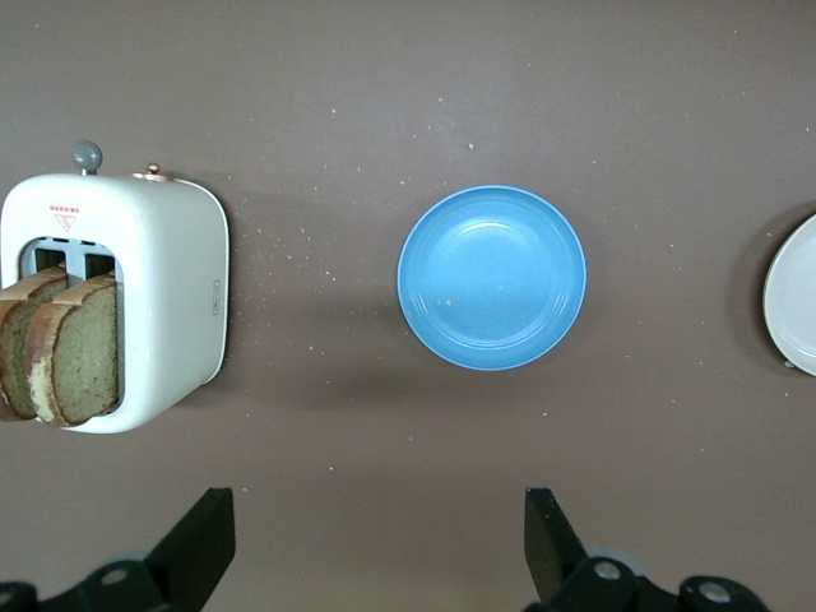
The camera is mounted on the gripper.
Question: If the image were rotated 180 degrees, which side would the toaster be on, right or left?
Answer: Right

Question: If the gripper shifted slightly right, as seen from its camera, would its distance to the toaster become smaller or larger?
Answer: Larger

